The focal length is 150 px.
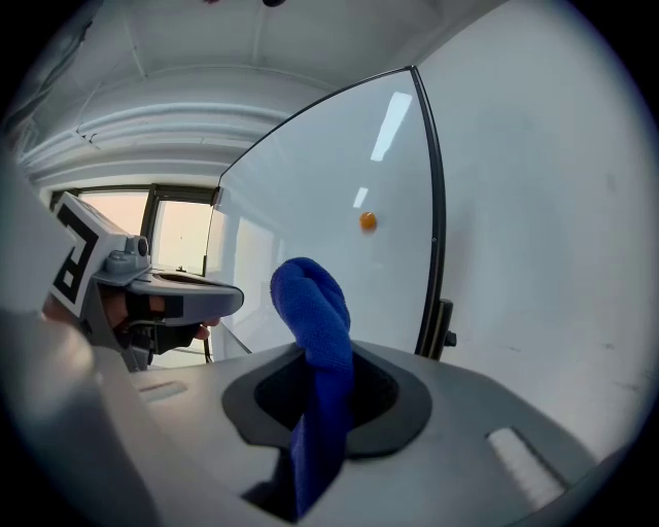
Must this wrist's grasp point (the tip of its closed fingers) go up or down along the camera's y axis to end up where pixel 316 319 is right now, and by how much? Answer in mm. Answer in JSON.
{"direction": "up", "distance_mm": 22}

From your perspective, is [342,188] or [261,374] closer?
[261,374]

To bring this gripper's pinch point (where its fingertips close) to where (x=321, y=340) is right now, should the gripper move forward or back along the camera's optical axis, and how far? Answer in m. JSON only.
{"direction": "back", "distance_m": 0.025}

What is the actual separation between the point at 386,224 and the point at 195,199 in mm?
1811

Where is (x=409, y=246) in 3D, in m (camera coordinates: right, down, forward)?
(0.133, -0.031, 0.243)

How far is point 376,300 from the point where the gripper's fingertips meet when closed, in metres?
0.187

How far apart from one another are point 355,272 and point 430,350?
18.7 cm

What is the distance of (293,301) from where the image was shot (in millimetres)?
90

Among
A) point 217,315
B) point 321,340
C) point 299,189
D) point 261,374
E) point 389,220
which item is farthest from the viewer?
point 299,189

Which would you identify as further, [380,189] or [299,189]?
[299,189]

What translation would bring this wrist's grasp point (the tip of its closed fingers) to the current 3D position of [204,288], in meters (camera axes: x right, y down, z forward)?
(-0.114, -0.030, 0.021)

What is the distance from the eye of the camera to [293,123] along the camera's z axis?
18.18 inches

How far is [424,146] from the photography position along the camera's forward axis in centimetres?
22.7

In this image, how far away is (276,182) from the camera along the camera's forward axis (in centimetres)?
47.2

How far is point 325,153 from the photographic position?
1.181ft

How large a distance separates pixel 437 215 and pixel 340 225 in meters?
0.184

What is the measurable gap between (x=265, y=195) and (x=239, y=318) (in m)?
0.491

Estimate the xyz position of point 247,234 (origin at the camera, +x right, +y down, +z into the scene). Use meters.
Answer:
(-0.313, -0.118, 0.554)

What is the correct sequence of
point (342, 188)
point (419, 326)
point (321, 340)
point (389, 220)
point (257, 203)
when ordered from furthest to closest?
1. point (257, 203)
2. point (342, 188)
3. point (389, 220)
4. point (419, 326)
5. point (321, 340)

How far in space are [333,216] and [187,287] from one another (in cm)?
28.9

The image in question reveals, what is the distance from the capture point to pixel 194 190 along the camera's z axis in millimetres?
1184

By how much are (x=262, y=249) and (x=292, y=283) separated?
44.2 centimetres

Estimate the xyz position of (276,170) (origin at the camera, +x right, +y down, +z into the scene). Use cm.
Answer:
(-18.4, -33.1, 48.2)

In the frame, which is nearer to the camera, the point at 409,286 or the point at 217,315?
the point at 217,315

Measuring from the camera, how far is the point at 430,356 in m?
0.198

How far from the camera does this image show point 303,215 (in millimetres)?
386

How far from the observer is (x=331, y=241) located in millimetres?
333
